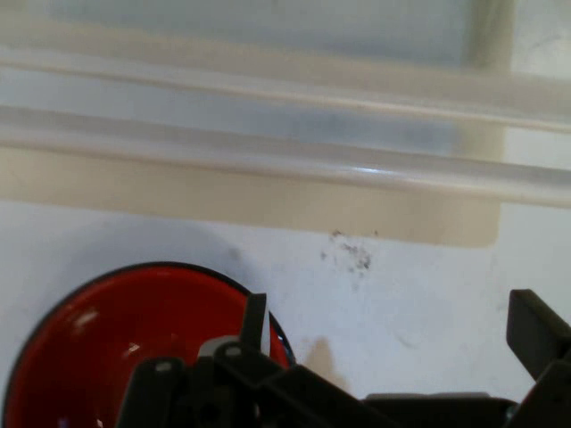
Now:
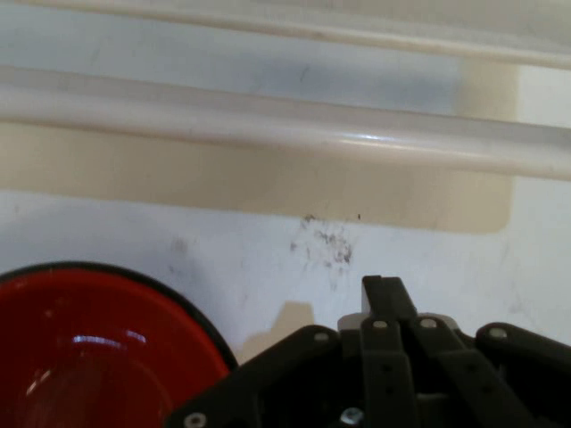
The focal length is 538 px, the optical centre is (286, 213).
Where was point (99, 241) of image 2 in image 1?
[171, 250]
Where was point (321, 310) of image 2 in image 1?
[344, 307]
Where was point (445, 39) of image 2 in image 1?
[442, 107]
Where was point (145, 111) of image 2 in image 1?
[228, 153]
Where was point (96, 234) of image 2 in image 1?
[169, 244]
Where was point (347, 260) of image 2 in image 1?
[366, 267]
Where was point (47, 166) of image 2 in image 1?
[131, 191]
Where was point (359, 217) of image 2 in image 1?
[376, 233]
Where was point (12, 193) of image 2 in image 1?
[103, 212]
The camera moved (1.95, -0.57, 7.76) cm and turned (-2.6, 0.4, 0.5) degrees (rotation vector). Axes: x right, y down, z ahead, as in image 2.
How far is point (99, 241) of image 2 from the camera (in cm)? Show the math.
Same point in image 1: (171, 250)
Lens distortion: small
Corrected for the turn = (171, 250) rotated by (2.6, -0.4, -0.5) degrees = (168, 227)
Shift in x = 168 - 99 = 69 px
Pixels from centre = 168 - 286 = -118 px
Depth = (focal length * move right - pixels from centre * move ahead) / shift = (538 * 1.95 - (-118) * 7.76) / 69 = (1049.1 - (-915.68)) / 69 = 1964.78 / 69 = 28.5 cm
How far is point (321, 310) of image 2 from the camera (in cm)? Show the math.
Same point in image 1: (344, 307)
Lens distortion: small
Corrected for the turn = (344, 307) rotated by (2.6, -0.4, -0.5) degrees = (341, 281)
Shift in y = 281 - 310 = -29 px
Pixels from centre = 281 - 213 = 68 px
Depth = (focal length * move down - pixels from centre * move ahead) / shift = (538 * (-0.57) - 68 * 7.76) / (-29) = (-306.66 - 527.68) / (-29) = -834.34 / (-29) = 28.8 cm
